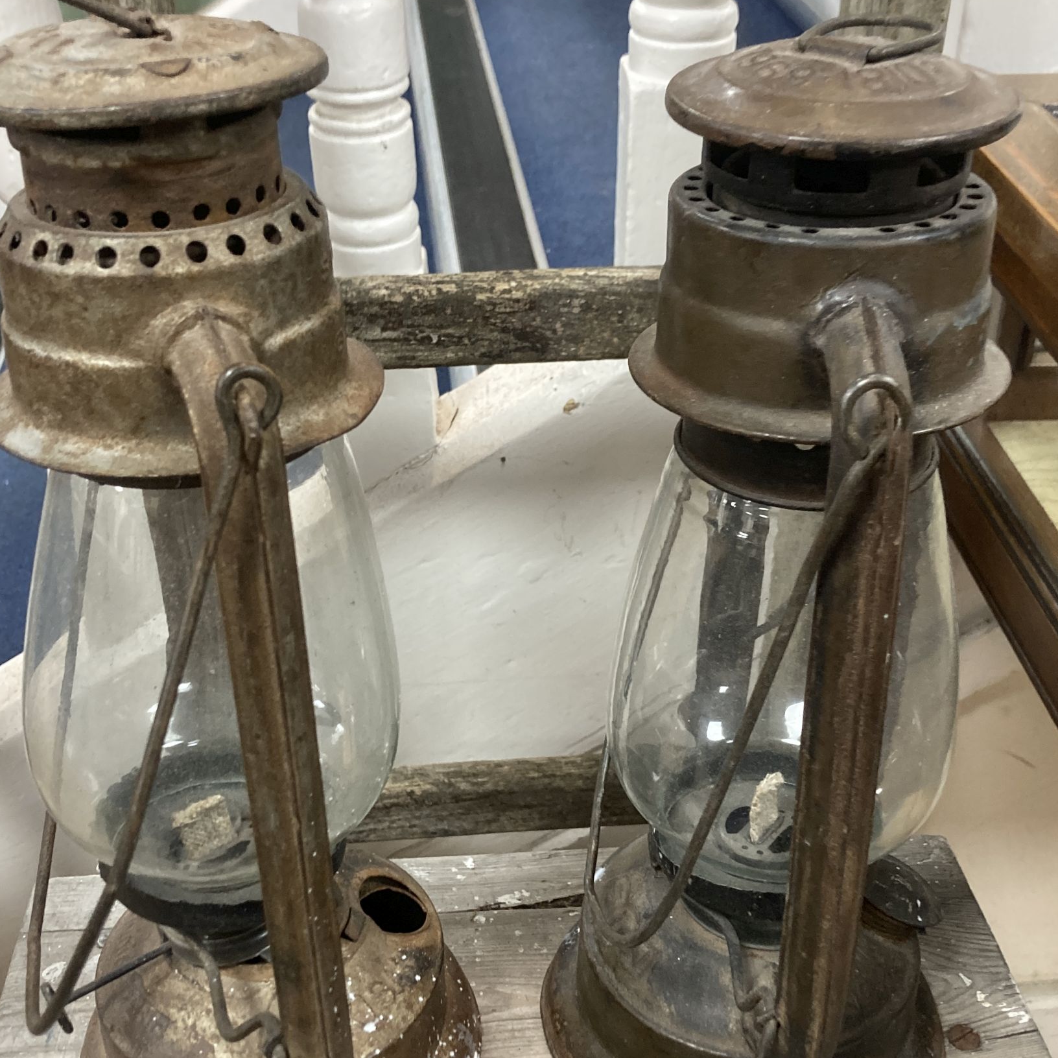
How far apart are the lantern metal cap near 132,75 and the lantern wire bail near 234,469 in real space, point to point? That's roughly 0.101 meters.
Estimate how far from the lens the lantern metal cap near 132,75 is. The camera is 0.458 meters from the lantern metal cap near 132,75.
